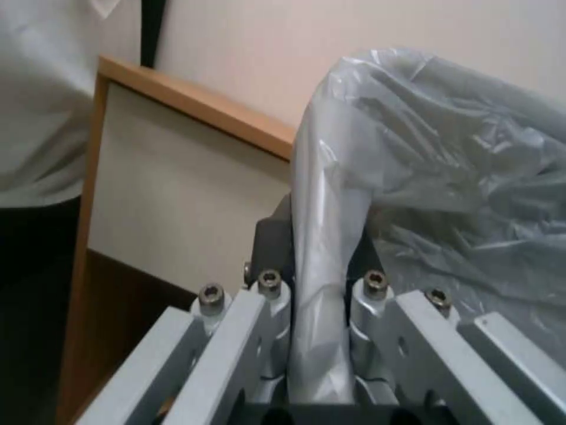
Could you tell me how far apart the point at (154,267) and the point at (474,141) really are? Use centimetres. Approximately 28.9 cm.
The point at (160,159) is how far from the point at (274,38)? Use centimetres. Approximately 37.6 cm.
Quick one: depth of the point at (274,38)? Use centimetres. Approximately 56.8 cm.
What's the camera's distance to the point at (173,28)? Use centimetres. Approximately 56.8 cm.
I'd like the distance from the camera to the point at (228,260). Use centimetres. Approximately 29.7 cm.
